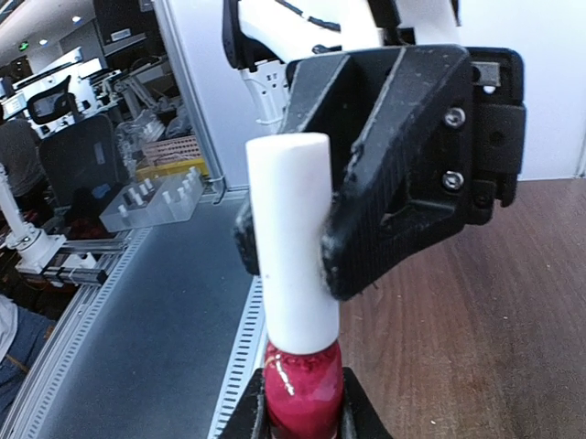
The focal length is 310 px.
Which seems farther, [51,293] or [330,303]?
[51,293]

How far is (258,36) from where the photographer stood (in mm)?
317

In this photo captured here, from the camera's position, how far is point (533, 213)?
1.735ft

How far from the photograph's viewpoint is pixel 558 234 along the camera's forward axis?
46.7 cm

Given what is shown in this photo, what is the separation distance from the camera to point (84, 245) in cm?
72.5

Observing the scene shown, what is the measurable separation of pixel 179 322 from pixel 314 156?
1.733 feet

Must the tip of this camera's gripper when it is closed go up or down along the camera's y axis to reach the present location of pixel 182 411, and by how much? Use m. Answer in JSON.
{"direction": "down", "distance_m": 0.222}

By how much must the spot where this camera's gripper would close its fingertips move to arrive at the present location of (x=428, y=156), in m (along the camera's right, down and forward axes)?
(0.041, -0.074, 0.003)

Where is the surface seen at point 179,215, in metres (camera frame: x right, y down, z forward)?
(-0.293, -0.005, 0.741)

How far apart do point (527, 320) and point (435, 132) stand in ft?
1.461

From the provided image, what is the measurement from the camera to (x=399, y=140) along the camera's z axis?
0.065 meters

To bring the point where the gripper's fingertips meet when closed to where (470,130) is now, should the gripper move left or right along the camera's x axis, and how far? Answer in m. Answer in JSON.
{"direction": "right", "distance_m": 0.055}

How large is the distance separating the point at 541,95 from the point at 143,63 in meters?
0.997

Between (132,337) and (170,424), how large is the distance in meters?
0.196

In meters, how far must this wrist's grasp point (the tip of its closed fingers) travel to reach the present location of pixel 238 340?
0.396

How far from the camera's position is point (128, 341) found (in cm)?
47.4

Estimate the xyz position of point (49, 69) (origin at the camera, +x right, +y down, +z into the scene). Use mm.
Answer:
(-2971, -1783, 2613)

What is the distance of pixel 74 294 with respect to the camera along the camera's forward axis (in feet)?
2.183

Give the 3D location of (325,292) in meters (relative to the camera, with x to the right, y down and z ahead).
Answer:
(0.006, 0.015, 0.059)

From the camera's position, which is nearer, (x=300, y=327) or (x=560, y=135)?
(x=300, y=327)

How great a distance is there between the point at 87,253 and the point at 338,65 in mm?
833

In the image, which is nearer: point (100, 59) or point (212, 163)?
point (212, 163)

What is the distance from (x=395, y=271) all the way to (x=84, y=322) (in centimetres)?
62.5

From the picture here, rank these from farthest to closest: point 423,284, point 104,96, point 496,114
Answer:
point 104,96
point 423,284
point 496,114

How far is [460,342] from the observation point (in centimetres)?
37.2

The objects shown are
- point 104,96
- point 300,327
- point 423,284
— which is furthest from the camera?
point 104,96

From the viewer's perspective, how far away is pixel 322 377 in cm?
6.3
